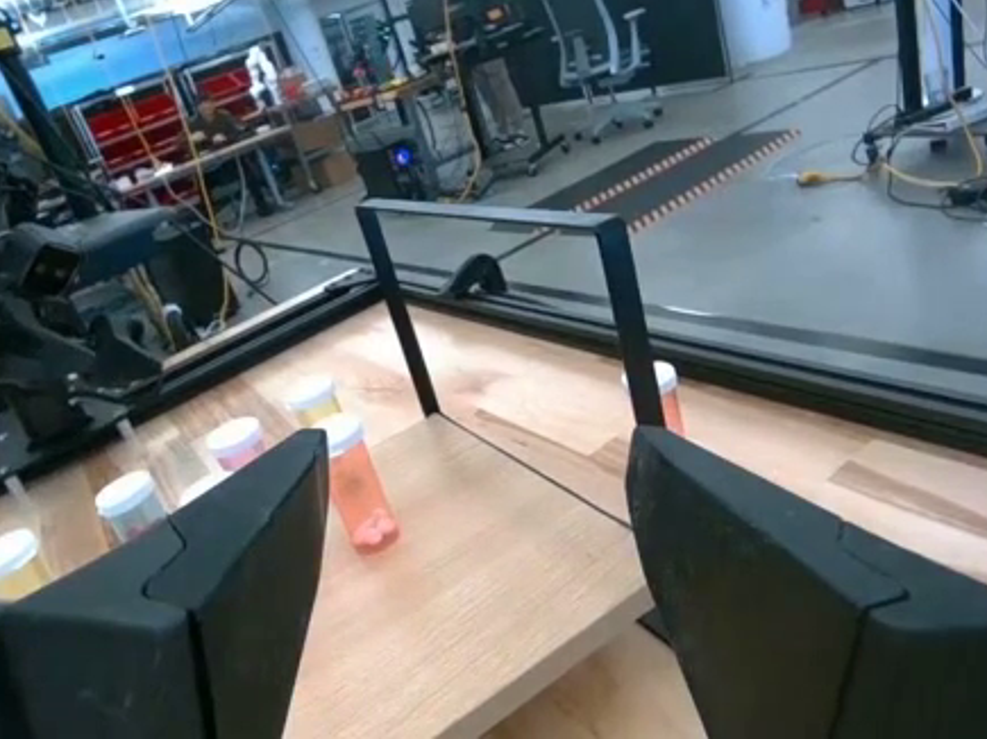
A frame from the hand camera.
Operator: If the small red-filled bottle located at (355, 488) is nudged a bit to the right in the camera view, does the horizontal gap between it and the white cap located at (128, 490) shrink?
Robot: no
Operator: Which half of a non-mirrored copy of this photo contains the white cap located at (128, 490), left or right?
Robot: left
